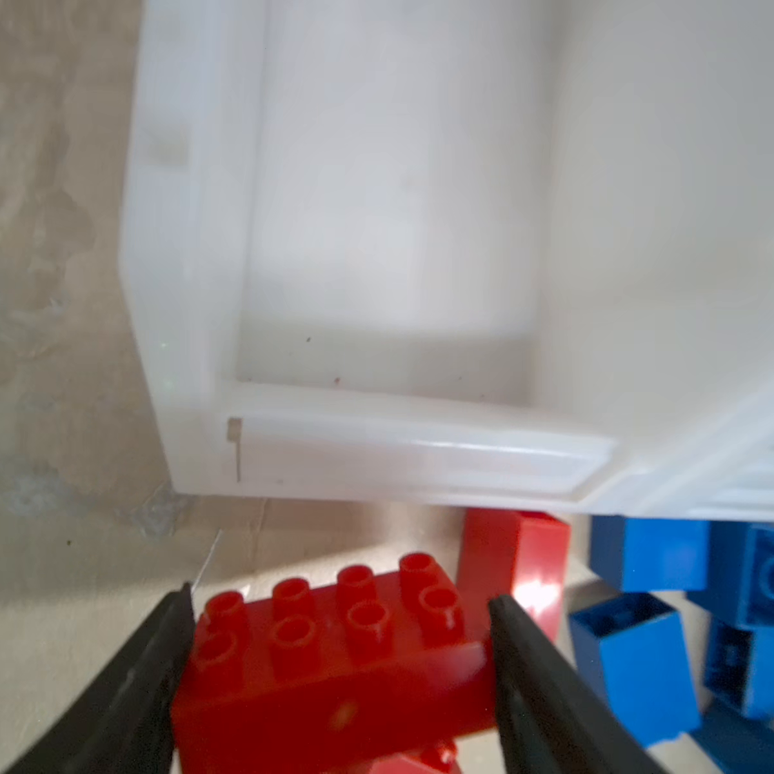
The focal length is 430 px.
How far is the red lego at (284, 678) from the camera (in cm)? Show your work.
True size ≈ 5.6 cm
Edge pixels: (174, 701), (487, 638)
Apparent size = sqrt((487 - 174)^2 + (701 - 638)^2) = 319 px
Distance from the camera = focal length * true size / apparent size = 430 * 5.6 / 319 = 7.5 cm
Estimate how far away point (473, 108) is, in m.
0.146
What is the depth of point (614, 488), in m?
0.114
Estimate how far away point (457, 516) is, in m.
0.149
